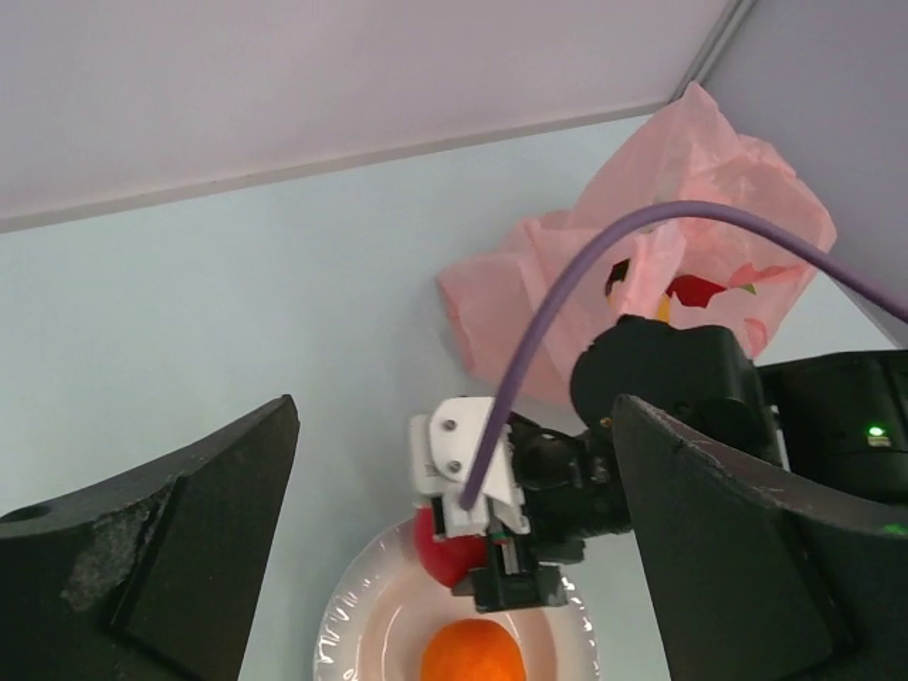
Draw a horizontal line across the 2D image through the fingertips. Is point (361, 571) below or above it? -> Below
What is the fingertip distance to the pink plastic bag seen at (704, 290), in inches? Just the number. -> 17.1
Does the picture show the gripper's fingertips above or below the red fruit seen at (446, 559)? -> Above
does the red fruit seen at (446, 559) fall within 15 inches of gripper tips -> Yes
